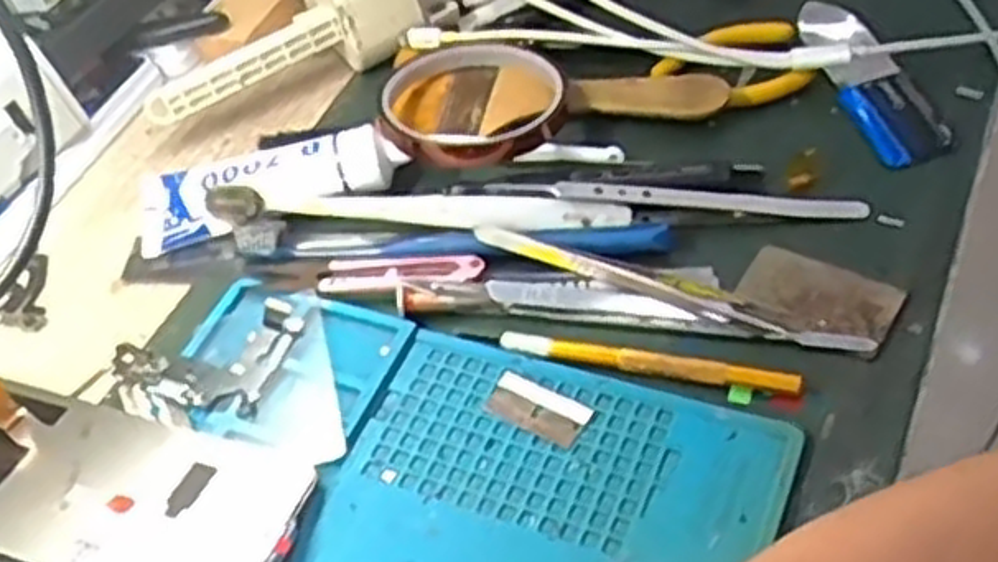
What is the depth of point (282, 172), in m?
0.467
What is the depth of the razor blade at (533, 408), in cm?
40.3
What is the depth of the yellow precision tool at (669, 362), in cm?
40.4
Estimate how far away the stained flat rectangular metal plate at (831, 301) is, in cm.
42.1
